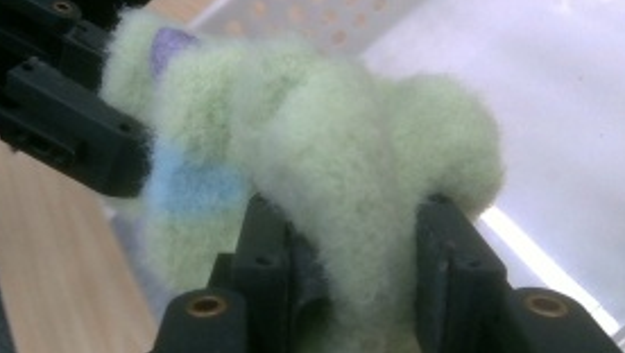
### How do the cloth at pixel (320, 148) and the spot at pixel (152, 317) compare, which is closer to the camera?
the cloth at pixel (320, 148)

### Tell which is farther away: the spot at pixel (23, 347) or the spot at pixel (272, 202).
the spot at pixel (23, 347)

### What is the depth value of the spot at pixel (503, 306)?
71 mm

### Is the spot at pixel (413, 50) further away from the camera than the spot at pixel (152, 109)?
yes

### For this image, determine the depth of the spot at pixel (569, 179).
214 mm

